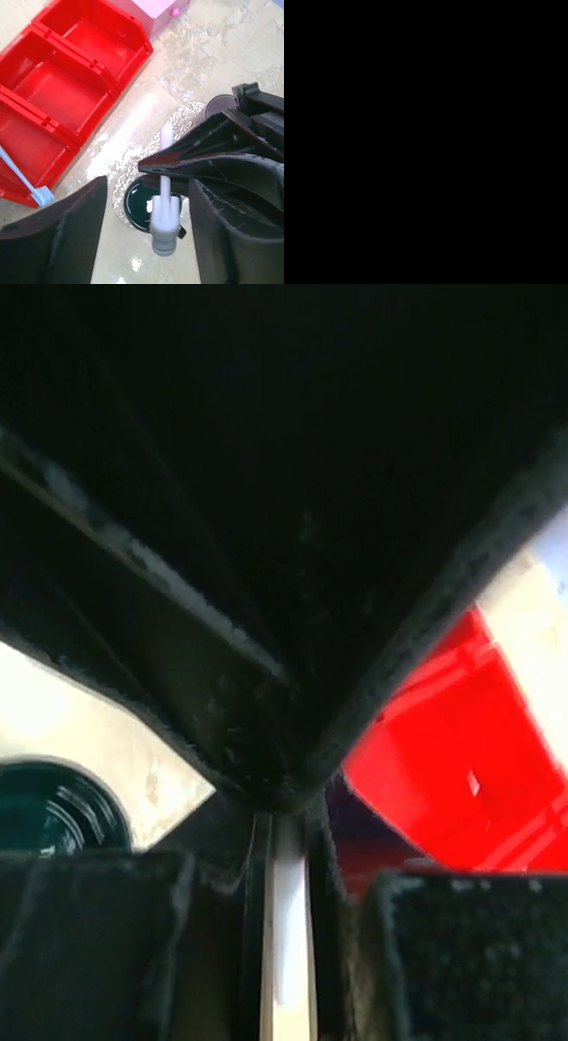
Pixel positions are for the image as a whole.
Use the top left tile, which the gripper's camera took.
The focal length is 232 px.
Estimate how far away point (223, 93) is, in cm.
51.0
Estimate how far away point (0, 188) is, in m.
0.320
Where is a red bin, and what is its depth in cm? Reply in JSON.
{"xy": [55, 88], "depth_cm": 43.5}
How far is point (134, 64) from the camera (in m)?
0.438
